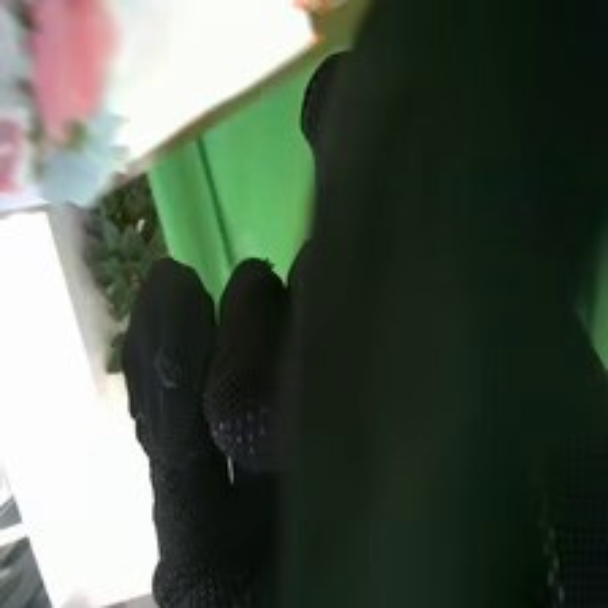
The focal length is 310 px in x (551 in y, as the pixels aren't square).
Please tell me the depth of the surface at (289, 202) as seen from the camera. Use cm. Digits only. 122.5
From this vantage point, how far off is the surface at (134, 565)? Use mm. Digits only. 2762
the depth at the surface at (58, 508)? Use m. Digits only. 2.679
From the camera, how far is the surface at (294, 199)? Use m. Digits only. 1.220
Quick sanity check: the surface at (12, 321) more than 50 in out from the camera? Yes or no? Yes
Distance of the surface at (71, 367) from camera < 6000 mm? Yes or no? Yes
